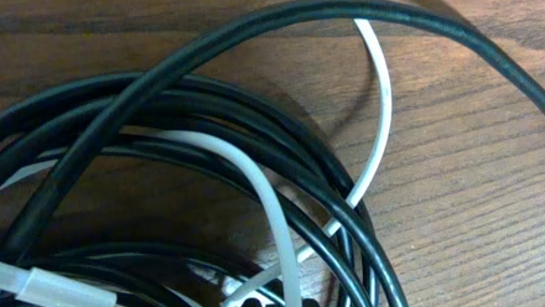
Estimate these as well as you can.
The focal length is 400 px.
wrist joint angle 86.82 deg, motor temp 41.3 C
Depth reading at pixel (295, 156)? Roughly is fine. approx. 10 centimetres
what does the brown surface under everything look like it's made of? wood
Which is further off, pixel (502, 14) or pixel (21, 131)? pixel (502, 14)
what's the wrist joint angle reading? The wrist joint angle is 86.82 deg.
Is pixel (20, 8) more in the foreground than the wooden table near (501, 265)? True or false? true
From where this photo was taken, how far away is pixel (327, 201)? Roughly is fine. approx. 10 centimetres
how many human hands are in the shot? none
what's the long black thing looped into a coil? a black cable
